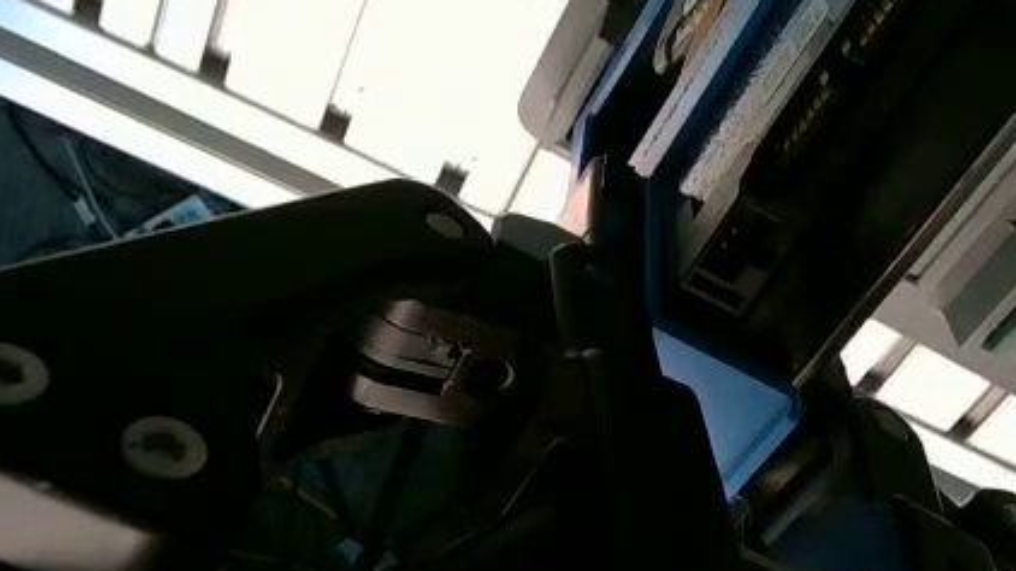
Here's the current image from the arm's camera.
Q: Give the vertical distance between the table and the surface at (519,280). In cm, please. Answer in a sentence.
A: The surface at (519,280) is 17.9 centimetres above the table.
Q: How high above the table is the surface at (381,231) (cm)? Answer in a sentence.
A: Measured up from the table, the surface at (381,231) is at 18.7 centimetres.
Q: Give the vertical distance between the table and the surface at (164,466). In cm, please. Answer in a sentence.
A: Measured up from the table, the surface at (164,466) is at 22.9 centimetres.
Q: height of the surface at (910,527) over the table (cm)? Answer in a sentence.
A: Relative to the table, the height of the surface at (910,527) is 20.3 centimetres.
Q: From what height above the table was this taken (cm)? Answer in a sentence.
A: The lens's height over the table is 28.0 centimetres.
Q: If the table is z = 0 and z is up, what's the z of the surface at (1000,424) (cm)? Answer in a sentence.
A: The surface at (1000,424) is 0.0 centimetres above the table.
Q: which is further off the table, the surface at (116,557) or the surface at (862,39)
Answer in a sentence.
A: Of the surface at (116,557) and the surface at (862,39), the surface at (116,557) is higher.
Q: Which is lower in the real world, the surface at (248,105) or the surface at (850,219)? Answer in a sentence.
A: The one that's lower is the surface at (248,105).
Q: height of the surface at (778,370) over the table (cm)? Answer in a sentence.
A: The surface at (778,370) is 16.6 centimetres above the table.
